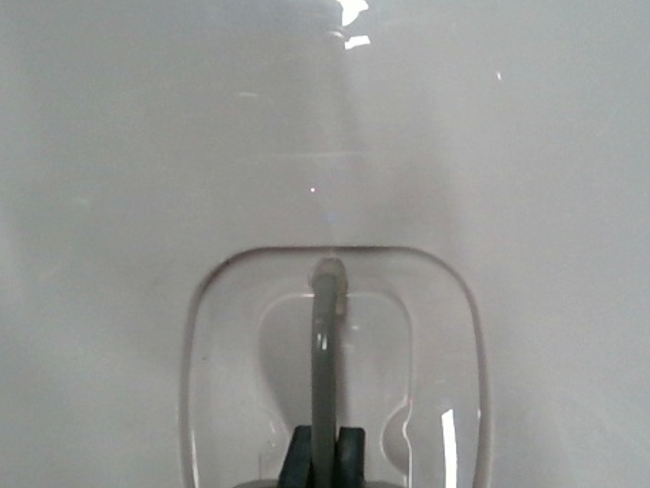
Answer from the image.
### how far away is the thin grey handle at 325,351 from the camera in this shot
15.6 centimetres

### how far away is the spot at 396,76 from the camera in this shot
15.7 centimetres

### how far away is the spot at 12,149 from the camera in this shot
16.9 centimetres

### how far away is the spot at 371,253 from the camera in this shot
16.8 centimetres

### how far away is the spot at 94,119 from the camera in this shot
16.7 centimetres

